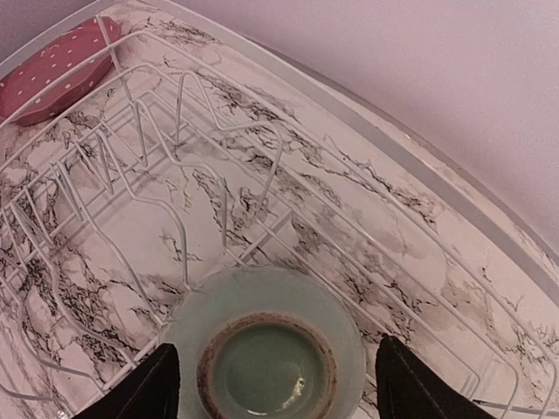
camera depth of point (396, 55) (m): 0.234
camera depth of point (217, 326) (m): 0.106
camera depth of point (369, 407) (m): 0.164
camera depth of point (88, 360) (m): 0.164
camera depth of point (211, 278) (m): 0.198
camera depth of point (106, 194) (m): 0.220
